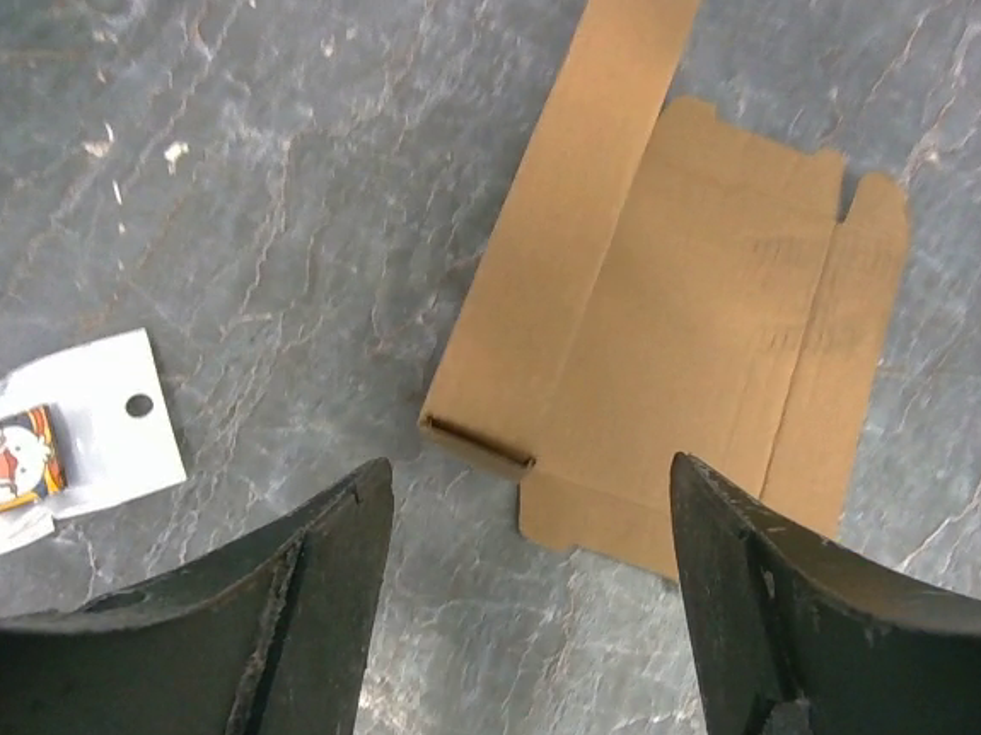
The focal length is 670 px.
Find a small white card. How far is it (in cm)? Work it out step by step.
Pixel: (77, 440)
Opposite edges: (37, 361), (87, 513)
Size in the image = sqrt((87 - 37)^2 + (513 - 361)^2) = 160 px
True size: about 5.0 cm
Distance = focal length * true size / size in the image = 670 * 5.0 / 160 = 20.9 cm
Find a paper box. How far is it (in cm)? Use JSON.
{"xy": [681, 355], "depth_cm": 23.1}
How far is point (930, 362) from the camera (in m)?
0.240
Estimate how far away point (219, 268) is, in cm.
22.1
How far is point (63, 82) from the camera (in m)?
0.227
